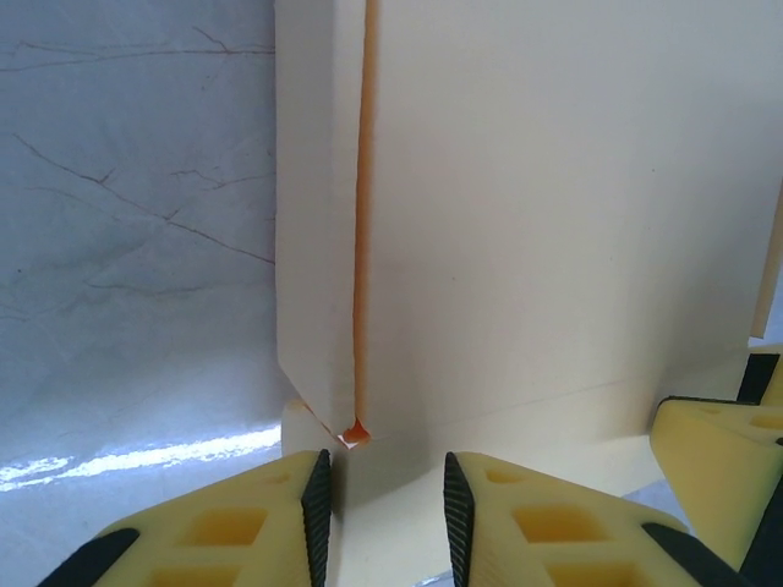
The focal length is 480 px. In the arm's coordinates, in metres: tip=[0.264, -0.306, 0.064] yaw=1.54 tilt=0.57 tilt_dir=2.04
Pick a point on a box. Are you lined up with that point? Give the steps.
Box: pixel (551, 221)
Where the gripper would land: (379, 467)
Error right in the picture: about 0.040 m
Error up in the picture: about 0.047 m
Picture right, in the arm's axes = (cos(yaw), sin(yaw)) = (cos(1.54), sin(1.54)) = (0.031, 1.000)
Picture up, in the arm's axes = (-sin(yaw), cos(yaw)) = (-1.000, 0.031)
Move = error right * picture right + error up * picture up = 0.040 * (0.031, 1.000) + 0.047 * (-1.000, 0.031) = (-0.046, 0.041) m
Goal = tip + move = (0.264, -0.306) + (-0.046, 0.041) = (0.218, -0.265) m
Length of the move = sqrt((-0.046)^2 + 0.041^2) = 0.062 m
Lined up (within 0.02 m)? 0.062 >= 0.02, so no
